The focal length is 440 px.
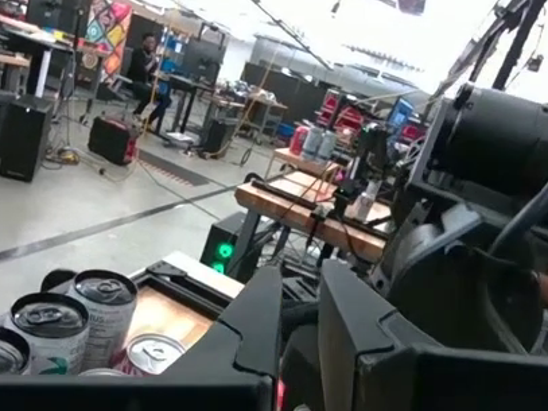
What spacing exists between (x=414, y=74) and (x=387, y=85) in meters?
0.308

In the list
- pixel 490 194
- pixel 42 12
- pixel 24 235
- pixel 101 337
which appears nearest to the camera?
pixel 490 194

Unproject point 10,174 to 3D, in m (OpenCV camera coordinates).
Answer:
(-2.132, -0.251, 3.359)

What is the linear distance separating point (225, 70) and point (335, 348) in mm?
5657

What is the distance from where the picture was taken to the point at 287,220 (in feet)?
5.917

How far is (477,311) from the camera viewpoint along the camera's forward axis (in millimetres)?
184

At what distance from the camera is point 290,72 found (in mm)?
5259

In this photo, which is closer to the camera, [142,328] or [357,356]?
[357,356]

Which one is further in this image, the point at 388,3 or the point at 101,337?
the point at 388,3

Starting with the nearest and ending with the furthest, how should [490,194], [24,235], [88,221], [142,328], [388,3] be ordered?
[490,194] < [142,328] < [24,235] < [88,221] < [388,3]

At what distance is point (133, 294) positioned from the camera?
0.370 meters

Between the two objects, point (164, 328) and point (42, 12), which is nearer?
point (164, 328)

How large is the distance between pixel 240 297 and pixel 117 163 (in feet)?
16.036

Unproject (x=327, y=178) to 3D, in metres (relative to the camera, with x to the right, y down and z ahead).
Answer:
(0.246, -0.126, 2.070)

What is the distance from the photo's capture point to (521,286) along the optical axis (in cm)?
18.4

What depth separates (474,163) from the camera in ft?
0.809

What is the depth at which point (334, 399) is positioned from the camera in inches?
3.51

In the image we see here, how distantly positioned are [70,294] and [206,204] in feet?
13.024

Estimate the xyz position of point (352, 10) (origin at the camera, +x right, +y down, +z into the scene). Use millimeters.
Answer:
(841, -2132, 4844)

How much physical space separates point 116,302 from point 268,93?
5117 millimetres

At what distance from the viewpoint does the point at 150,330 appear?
0.661m

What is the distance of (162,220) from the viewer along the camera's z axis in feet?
11.788

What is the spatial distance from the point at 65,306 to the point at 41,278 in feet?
7.218
